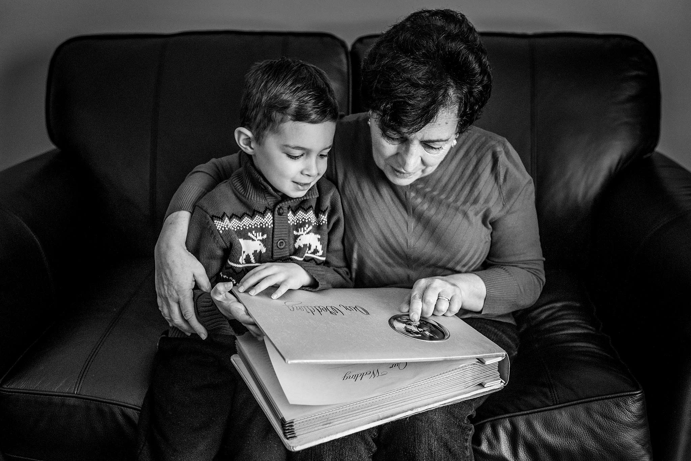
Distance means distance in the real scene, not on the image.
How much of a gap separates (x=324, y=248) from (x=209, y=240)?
0.84 feet

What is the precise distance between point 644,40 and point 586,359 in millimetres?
1249

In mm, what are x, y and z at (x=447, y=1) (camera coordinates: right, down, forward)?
(333, -752, 1902)

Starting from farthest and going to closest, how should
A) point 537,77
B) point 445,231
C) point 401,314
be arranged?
point 537,77 > point 445,231 > point 401,314

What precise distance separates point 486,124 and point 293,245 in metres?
0.67

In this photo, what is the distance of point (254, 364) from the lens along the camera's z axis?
973 mm

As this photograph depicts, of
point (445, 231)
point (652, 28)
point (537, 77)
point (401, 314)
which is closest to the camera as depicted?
point (401, 314)

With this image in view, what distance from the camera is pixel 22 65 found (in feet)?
6.84

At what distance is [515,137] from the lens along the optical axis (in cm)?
158

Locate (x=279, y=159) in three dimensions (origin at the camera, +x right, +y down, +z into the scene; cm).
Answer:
(-13, -14, 116)

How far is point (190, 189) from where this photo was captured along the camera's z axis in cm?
130

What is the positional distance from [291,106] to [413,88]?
25 cm

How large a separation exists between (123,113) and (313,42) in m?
0.57

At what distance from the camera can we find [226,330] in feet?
3.87

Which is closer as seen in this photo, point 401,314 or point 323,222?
point 401,314

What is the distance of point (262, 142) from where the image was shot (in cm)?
118

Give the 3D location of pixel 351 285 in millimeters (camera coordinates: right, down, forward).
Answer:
(13, 124, 1320)

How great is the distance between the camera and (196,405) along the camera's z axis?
111cm

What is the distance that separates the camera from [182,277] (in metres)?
1.17

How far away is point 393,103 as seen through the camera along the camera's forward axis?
3.41 ft

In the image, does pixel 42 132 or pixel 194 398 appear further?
pixel 42 132

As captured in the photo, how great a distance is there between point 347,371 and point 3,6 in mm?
1896

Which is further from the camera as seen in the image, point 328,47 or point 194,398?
point 328,47
